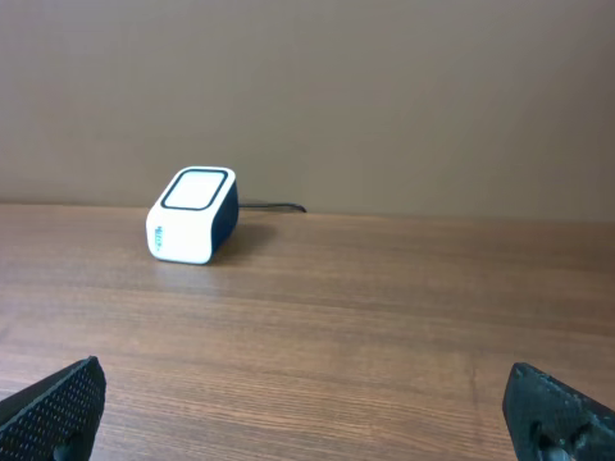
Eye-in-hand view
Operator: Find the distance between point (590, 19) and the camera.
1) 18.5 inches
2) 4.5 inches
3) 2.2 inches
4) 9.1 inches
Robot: 1
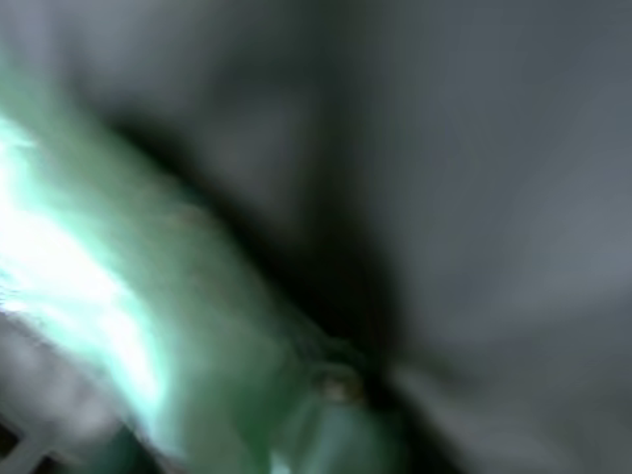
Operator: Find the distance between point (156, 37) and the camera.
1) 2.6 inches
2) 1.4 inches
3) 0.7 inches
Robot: 1
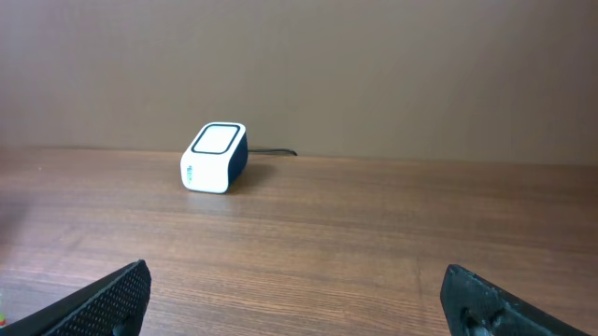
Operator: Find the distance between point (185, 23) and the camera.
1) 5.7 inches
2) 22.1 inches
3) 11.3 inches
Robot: 2
